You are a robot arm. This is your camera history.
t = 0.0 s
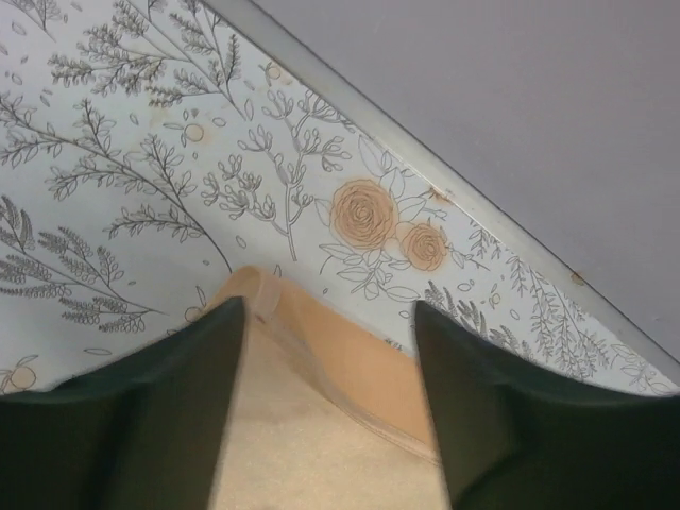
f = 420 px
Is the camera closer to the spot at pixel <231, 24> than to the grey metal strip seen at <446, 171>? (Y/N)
Y.
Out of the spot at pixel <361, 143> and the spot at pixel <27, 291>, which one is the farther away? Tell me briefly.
The spot at pixel <361, 143> is the farther one.
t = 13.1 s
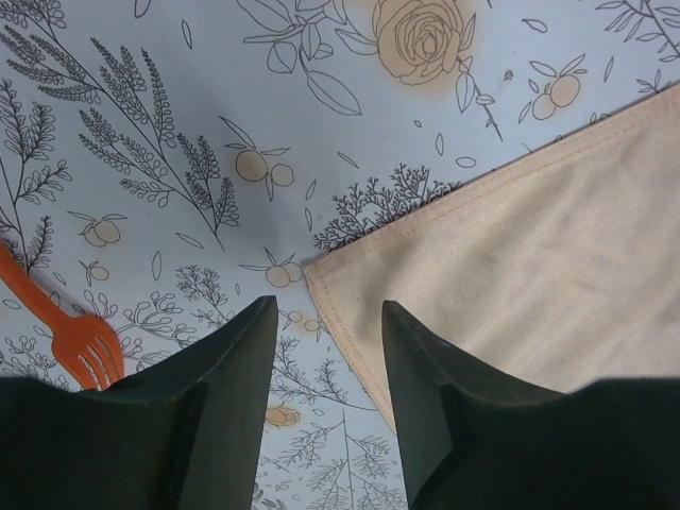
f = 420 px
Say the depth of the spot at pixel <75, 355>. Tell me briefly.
I'd estimate 0.164m.
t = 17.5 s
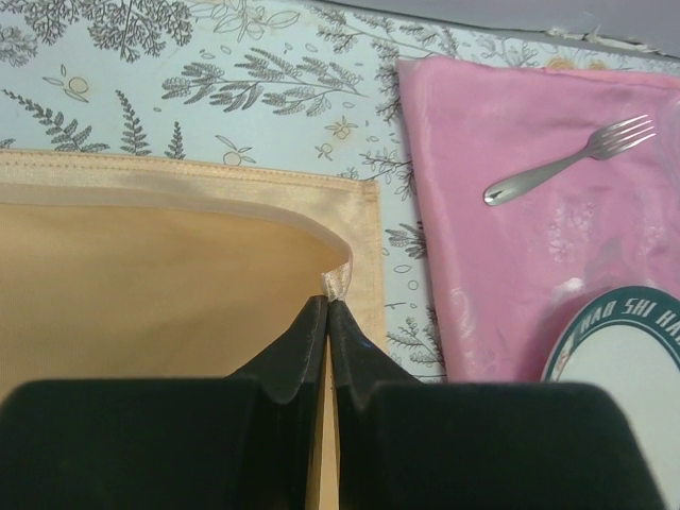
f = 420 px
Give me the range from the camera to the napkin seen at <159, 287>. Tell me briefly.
The napkin seen at <159, 287> sits about 0.186m away.
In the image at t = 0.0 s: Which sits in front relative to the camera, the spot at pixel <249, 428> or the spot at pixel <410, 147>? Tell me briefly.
It's the spot at pixel <249, 428>.
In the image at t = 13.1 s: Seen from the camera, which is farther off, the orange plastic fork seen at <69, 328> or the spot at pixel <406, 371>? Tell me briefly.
The orange plastic fork seen at <69, 328> is the more distant one.
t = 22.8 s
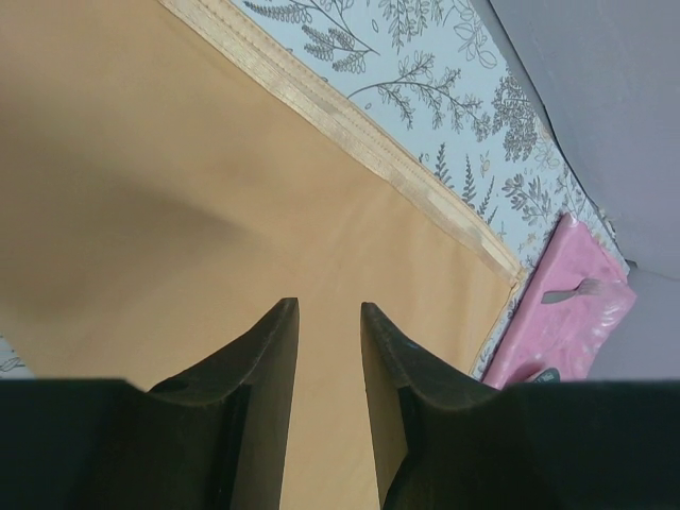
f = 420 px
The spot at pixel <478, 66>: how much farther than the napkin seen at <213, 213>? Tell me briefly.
Looks like 0.075m.
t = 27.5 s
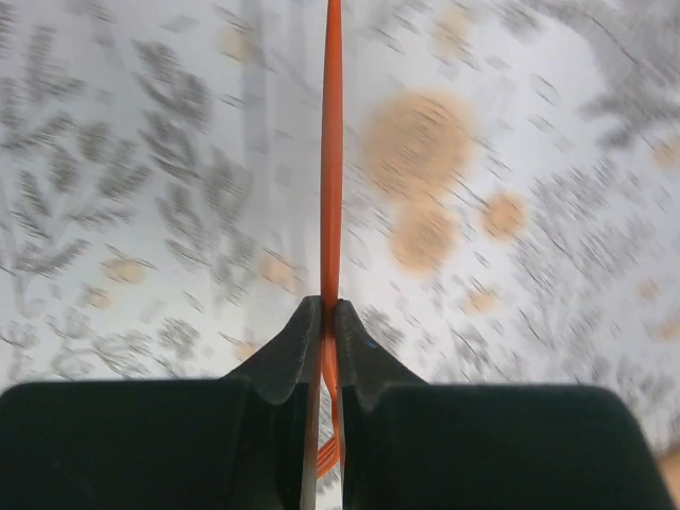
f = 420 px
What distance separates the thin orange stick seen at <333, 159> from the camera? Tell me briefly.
Somewhere near 0.154m.
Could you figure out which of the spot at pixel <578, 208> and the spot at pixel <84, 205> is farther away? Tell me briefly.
My answer is the spot at pixel <578, 208>.
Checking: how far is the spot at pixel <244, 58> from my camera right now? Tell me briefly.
Depth: 0.145m.
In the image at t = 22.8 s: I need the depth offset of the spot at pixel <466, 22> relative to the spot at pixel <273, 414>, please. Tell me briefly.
The spot at pixel <466, 22> is farther by 0.132m.
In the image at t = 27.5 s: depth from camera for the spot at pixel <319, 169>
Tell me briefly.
I'd estimate 0.167m.
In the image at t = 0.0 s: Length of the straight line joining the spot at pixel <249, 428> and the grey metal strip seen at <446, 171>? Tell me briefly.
Just about 0.181m.
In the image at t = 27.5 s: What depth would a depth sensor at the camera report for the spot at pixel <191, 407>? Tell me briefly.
0.032m or so.
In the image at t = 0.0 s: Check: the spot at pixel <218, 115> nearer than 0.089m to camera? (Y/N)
N.
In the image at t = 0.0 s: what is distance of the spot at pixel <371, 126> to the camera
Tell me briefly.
It's roughly 0.238m from the lens.
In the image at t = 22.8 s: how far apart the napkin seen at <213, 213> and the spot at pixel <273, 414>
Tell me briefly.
About 0.098m, straight-line.
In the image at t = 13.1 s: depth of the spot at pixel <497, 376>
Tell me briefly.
0.082m.
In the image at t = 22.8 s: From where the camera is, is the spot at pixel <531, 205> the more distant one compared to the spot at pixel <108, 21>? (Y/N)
Y.
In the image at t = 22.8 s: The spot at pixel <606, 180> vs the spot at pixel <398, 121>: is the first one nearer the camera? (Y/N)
N.
